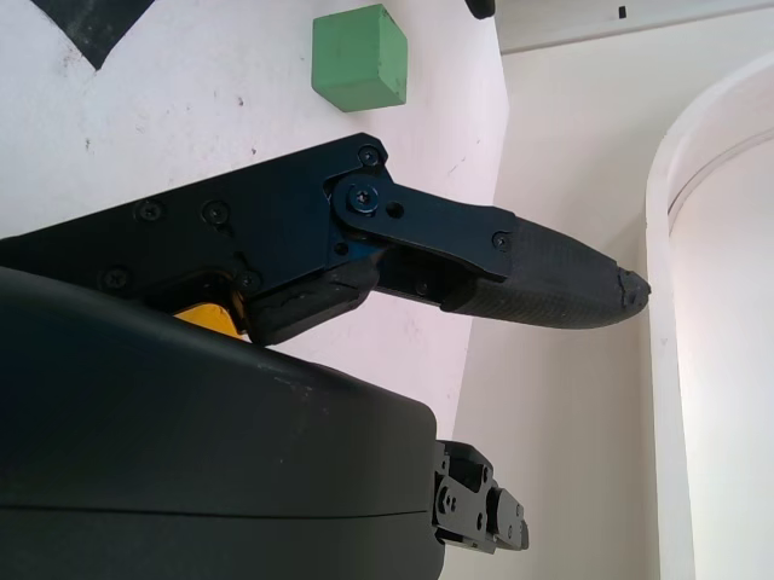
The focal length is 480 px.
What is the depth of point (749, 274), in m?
0.760
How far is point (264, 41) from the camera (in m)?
0.257
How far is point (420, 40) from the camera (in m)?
0.469
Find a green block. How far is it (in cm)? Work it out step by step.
Position in the image: (359, 58)
Endpoints: (312, 58), (406, 58)
Size in pixels = 406 - 312 = 94 px
True size ≈ 6.0 cm
Depth = focal length · true size / size in pixels = 480 · 6.0 / 94 = 30.6 cm
